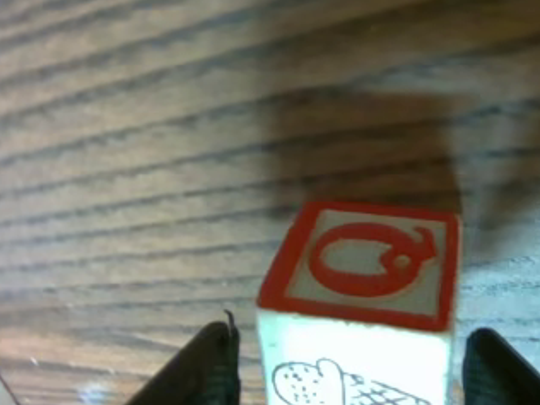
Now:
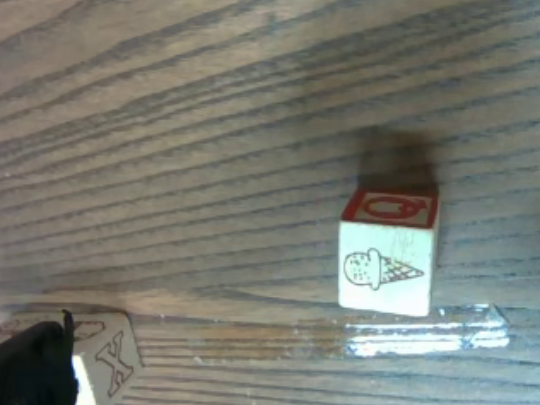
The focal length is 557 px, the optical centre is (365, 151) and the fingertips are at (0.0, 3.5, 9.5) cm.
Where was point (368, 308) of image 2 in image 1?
out of view
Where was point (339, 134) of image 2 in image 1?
[265, 100]
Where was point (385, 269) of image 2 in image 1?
[353, 391]
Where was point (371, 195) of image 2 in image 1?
[330, 219]
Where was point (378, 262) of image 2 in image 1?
[339, 380]
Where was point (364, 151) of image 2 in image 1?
[316, 132]
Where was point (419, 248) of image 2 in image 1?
[420, 362]
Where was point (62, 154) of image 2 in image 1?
out of view
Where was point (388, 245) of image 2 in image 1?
[357, 354]
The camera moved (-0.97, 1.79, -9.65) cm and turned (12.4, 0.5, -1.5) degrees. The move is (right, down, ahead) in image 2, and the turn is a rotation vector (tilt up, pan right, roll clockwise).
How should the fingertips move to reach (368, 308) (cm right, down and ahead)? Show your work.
In image 1: out of view, so can't triangulate
Depth ≈ 17.6 cm
Right of the camera = (x − centre x) × depth / focal length = (368 − 365) × 17.6 / 557 = 0.1 cm
Down from the camera = (y − centre y) × depth / focal length = (308 − 151) × 17.6 / 557 = 5.0 cm
From the fingertips = (right, down, depth) − fingertips = (0.1, 5.0, 17.6) − (0.0, 3.5, 9.5) = (0.1, 1.5, 8.1) cm
Between the fingers? no
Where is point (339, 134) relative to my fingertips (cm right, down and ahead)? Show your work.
In image 1: (265, 100)
Lens distortion: small
With the camera's turn undone = (265, 100) rotated by (-12.4, -0.5, 1.5) degrees = (259, 218)
Shift in y = 218 − 134 = 84 px
Pixels from centre = 218 − 151 = 67 px
Depth = (focal length × move down − pixels from centre × move ahead) / shift = (557 × 1.79 − 67 × (-9.65)) / 84 = (997.03 − (-646.55)) / 84 = 1643.58 / 84 = 19.6 cm
Right of the camera = (x − centre x) × depth / focal length = (339 − 365) × 19.6 / 557 = -0.9 cm
Down from the camera = (y − centre y) × depth / focal length = (134 − 151) × 19.6 / 557 = -0.6 cm
From the fingertips = (right, down, depth) − fingertips = (-0.9, -0.6, 19.6) − (0.0, 3.5, 9.5) = (-0.9, -4.1, 10.1) cm
Between the fingers? no
